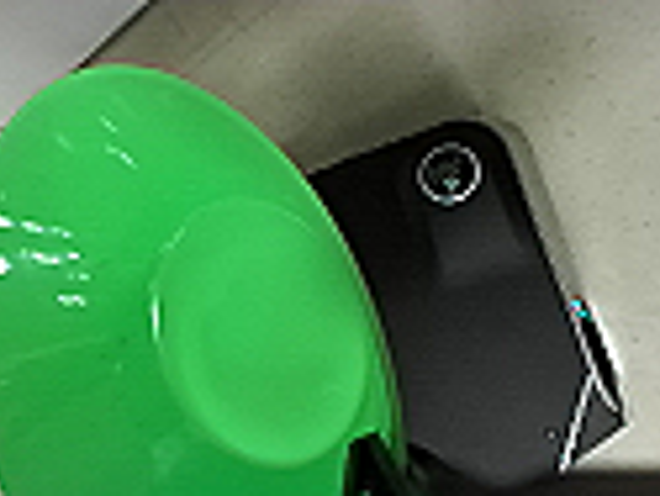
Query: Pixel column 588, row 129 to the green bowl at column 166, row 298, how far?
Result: 65.5cm
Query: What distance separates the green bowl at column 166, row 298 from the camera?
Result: 19.7cm
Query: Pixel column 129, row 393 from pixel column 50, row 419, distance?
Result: 3.0cm
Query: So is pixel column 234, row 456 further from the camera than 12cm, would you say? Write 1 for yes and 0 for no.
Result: 1
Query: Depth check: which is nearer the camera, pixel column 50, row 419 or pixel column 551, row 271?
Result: pixel column 50, row 419
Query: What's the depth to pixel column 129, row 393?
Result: 19.1cm
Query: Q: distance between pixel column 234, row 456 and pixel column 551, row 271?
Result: 32.5cm
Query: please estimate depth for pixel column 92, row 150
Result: 17.8cm
